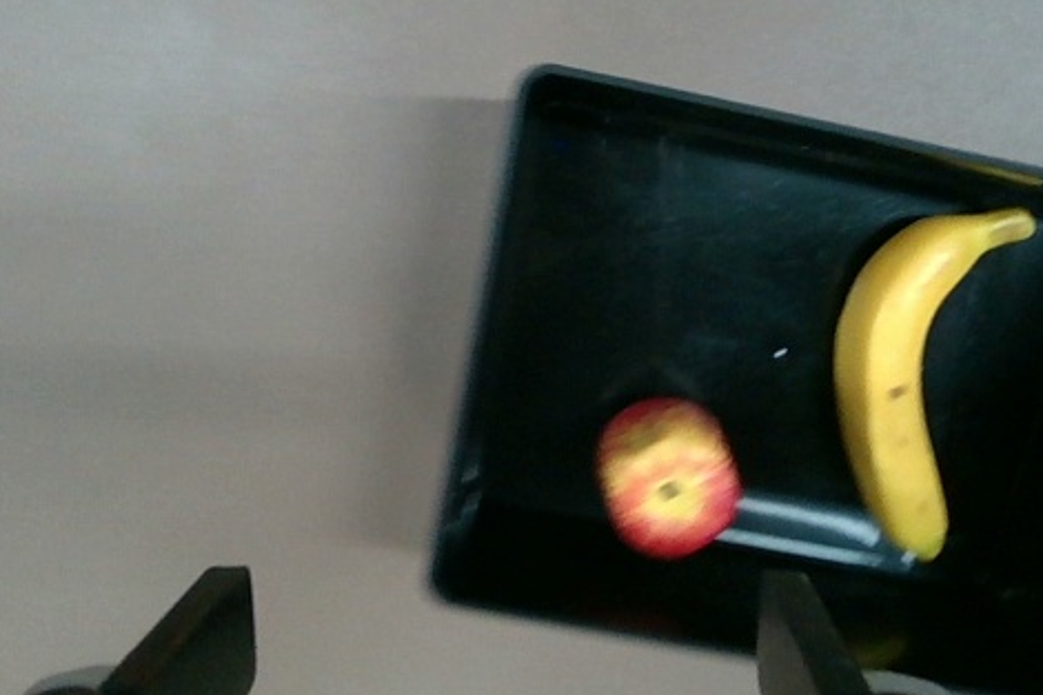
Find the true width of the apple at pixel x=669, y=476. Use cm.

6.6 cm.

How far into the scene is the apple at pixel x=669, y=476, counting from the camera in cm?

41.3 cm.

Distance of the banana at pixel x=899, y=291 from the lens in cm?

42.2 cm.

